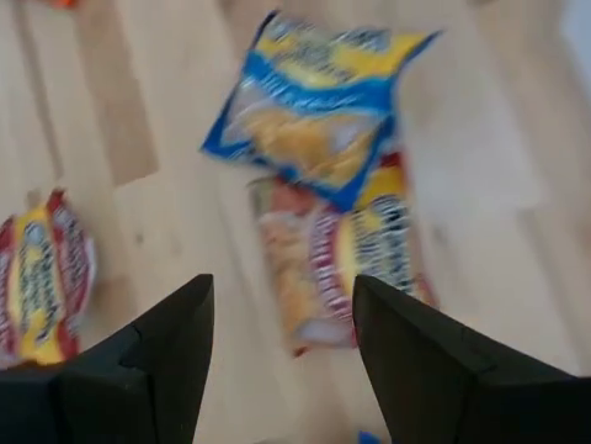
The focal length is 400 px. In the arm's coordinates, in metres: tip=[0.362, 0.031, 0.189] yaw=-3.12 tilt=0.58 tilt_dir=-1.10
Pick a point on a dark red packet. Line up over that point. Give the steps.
Dark red packet: at (344, 267)
Going straight down, the gripper lands at: (330, 289)
Error right in the image ≈ 0.008 m
Error up in the image ≈ 0.015 m
Image right, in the arm's axes = (cos(yaw), sin(yaw)) = (cos(-3.12), sin(-3.12)) = (-1.000, -0.022)
Image up, in the arm's axes = (-sin(yaw), cos(yaw)) = (0.022, -1.000)
Move = error right × image right + error up × image up = 0.008 × (-1.000, -0.022) + 0.015 × (0.022, -1.000) = (-0.008, -0.015) m
Goal = tip + move = (0.362, 0.031) + (-0.008, -0.015) = (0.354, 0.016) m
Length of the move = √((-0.008)² + (-0.015)²) = 0.017 m
Lined up before the move (within 0.02 m)? 0.017 < 0.02, so yes
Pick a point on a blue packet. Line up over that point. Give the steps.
Blue packet: at (312, 105)
Going straight down, the gripper lands at: (330, 289)
Error right in the image ≈ -0.007 m
Error up in the image ≈ 0.117 m
Image right, in the arm's axes = (cos(yaw), sin(yaw)) = (cos(-3.12), sin(-3.12)) = (-1.000, -0.022)
Image up, in the arm's axes = (-sin(yaw), cos(yaw)) = (0.022, -1.000)
Move = error right × image right + error up × image up = -0.007 × (-1.000, -0.022) + 0.117 × (0.022, -1.000) = (0.010, -0.117) m
Goal = tip + move = (0.362, 0.031) + (0.010, -0.117) = (0.372, -0.086) m
Length of the move = √(0.010² + (-0.117)²) = 0.117 m
Lined up before the move (within 0.02 m)? 0.117 ≥ 0.02, so no
